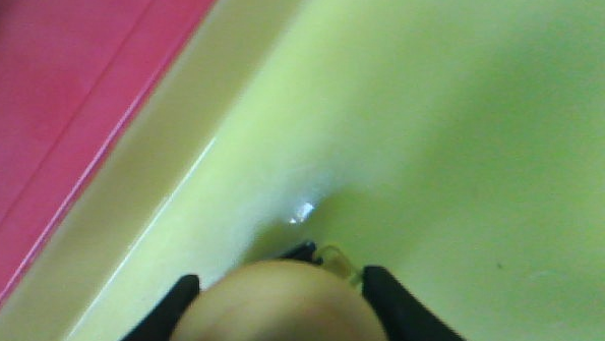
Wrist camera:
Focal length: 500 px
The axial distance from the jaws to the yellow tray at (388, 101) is four centimetres.
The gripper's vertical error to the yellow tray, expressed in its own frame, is four centimetres up.
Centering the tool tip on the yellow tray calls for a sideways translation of three centimetres to the right.
